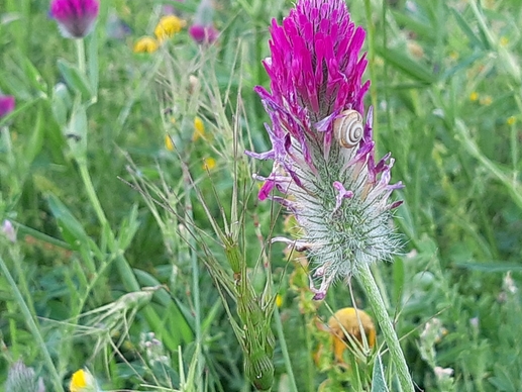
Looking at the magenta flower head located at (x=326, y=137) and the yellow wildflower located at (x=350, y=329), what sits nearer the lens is the magenta flower head.
